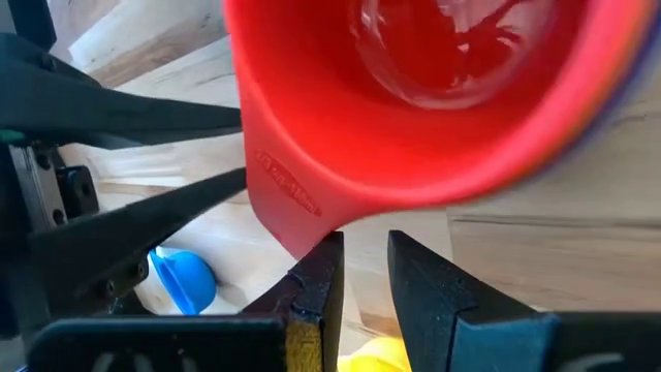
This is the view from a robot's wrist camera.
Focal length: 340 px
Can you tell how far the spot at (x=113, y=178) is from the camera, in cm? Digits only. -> 37.4
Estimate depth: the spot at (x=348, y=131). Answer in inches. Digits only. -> 3.6
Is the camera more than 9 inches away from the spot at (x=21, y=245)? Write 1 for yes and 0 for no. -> 0
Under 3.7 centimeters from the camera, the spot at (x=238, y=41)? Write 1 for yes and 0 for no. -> 0
